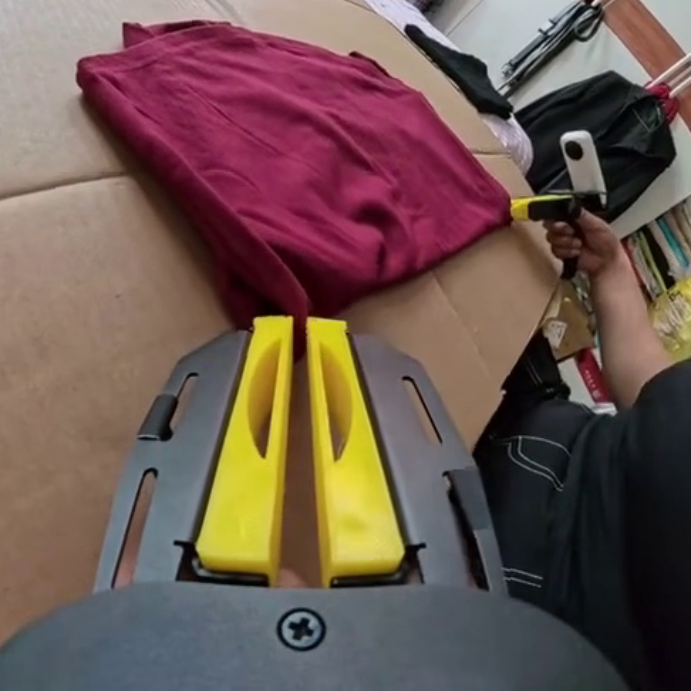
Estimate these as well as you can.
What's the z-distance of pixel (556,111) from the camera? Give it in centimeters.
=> 229.3 centimeters.
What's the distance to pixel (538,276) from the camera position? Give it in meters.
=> 0.757 meters.
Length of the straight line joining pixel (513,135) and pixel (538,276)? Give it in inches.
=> 45.4 inches.
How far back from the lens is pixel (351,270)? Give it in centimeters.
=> 34.2 centimeters.
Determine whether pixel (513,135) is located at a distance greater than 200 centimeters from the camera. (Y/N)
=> N.
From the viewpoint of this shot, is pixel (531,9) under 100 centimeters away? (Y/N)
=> N.
